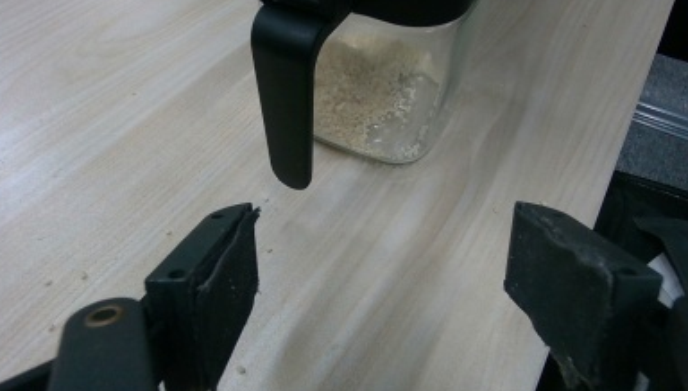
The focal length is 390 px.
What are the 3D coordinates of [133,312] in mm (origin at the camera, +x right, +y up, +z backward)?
(-34, -19, -64)

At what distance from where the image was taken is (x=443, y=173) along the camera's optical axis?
165 mm

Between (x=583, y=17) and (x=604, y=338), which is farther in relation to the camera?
(x=583, y=17)

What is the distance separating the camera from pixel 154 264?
5.64 inches

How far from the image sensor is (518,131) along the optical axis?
0.177 meters

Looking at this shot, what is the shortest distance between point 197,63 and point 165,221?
9.6 centimetres

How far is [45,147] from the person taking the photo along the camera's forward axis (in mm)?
175

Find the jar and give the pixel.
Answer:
[386,92]

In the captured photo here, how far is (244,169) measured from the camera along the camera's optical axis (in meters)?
0.167

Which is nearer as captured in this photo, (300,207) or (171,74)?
(300,207)

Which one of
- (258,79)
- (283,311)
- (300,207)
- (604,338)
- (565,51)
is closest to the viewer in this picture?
(604,338)

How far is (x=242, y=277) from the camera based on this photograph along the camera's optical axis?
8.7 cm

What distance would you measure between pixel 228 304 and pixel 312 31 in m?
0.067

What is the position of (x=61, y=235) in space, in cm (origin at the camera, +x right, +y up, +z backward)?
(-10.8, -1.6, -15.0)

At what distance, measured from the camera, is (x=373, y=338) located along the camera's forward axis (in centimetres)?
12.7

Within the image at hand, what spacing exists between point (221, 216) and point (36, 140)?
0.145 meters

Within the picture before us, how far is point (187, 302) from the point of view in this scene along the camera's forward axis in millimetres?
65

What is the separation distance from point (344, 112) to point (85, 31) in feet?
0.567
